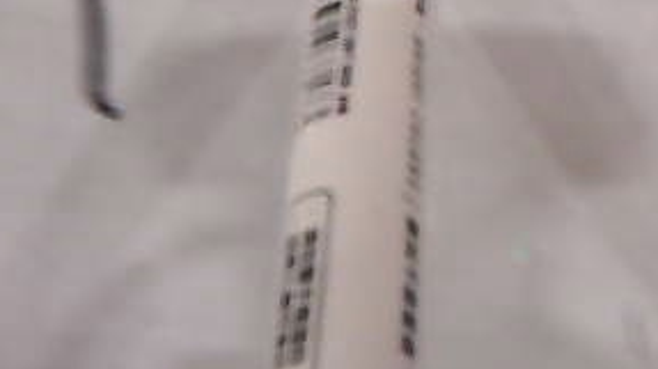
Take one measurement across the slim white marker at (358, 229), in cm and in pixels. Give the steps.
Real span ≈ 1.4 cm
Edge pixels: (285, 228), (418, 231)
Apparent span = sqrt((418 - 285)^2 + (231 - 228)^2) = 133 px
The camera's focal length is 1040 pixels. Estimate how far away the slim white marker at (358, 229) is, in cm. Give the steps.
Depth = focal length * real span / apparent span = 1040 * 1.4 / 133 = 10.9 cm
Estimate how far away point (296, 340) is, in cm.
9.7
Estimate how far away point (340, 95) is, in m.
0.111
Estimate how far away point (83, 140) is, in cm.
17.3
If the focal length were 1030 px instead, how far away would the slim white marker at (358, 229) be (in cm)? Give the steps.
Depth = focal length * real span / apparent span = 1030 * 1.4 / 133 = 10.8 cm
